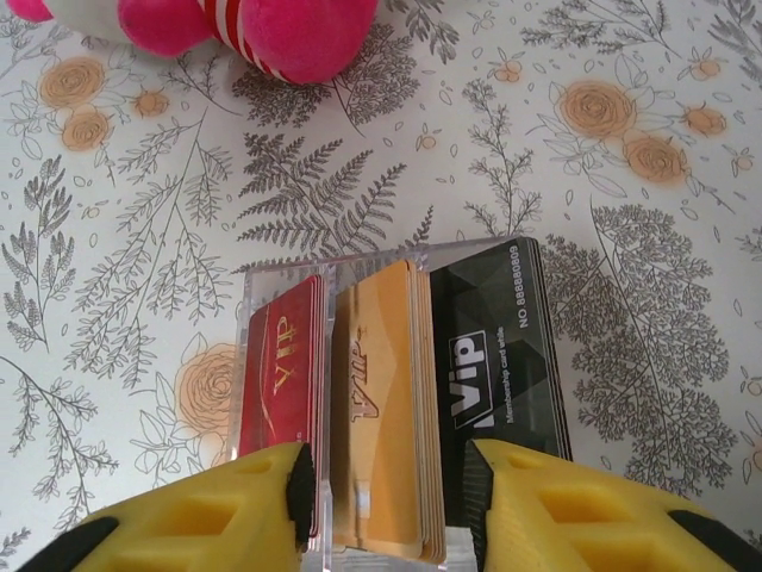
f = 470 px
Which should be considered farther from the gripper's fingertips, the red cards @ x=280, y=371 or the gold credit cards @ x=381, y=405? Answer: red cards
Is the gap between the gripper fingertips and the black cards @ x=500, y=346 at most 40 mm, measured in a straight line? Answer: No.
